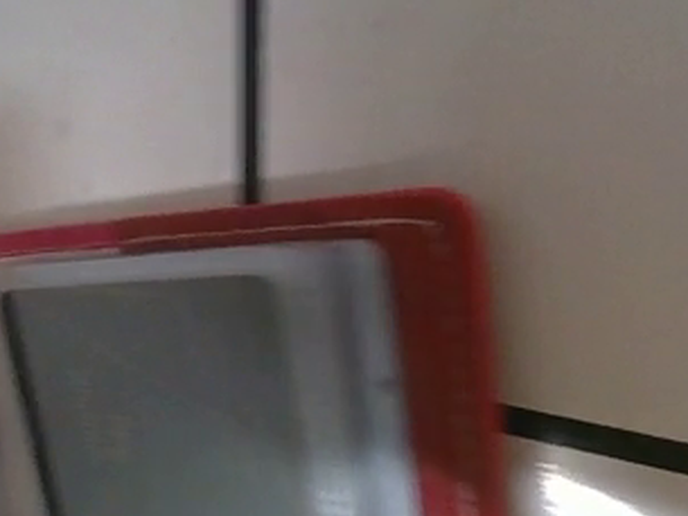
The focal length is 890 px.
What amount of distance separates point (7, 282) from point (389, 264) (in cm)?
6.3

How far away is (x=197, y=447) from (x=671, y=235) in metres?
0.068

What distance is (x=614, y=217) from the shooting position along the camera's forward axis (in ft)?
0.345

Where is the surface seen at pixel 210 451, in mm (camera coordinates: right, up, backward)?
(-19, -28, -124)

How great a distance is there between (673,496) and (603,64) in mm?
51

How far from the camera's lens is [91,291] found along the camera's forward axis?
0.419 ft

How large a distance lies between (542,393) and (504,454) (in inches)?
0.40

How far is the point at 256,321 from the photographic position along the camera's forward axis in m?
0.116

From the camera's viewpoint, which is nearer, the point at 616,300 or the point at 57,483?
the point at 616,300

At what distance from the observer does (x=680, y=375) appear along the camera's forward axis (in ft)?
0.345

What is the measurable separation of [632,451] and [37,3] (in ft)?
0.352

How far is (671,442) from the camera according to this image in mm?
107

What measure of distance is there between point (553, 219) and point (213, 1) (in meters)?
0.054

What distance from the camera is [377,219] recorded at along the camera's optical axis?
11.4cm

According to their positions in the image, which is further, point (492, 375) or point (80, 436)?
point (80, 436)

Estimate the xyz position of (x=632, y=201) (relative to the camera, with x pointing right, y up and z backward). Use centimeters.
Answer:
(3.2, 0.6, -10.4)

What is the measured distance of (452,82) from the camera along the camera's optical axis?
0.111 m

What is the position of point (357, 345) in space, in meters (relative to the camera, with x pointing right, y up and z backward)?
(0.002, -0.011, -0.113)

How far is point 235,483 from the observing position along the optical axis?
12.4 centimetres

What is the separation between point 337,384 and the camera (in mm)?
114

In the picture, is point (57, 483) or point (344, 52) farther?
point (57, 483)
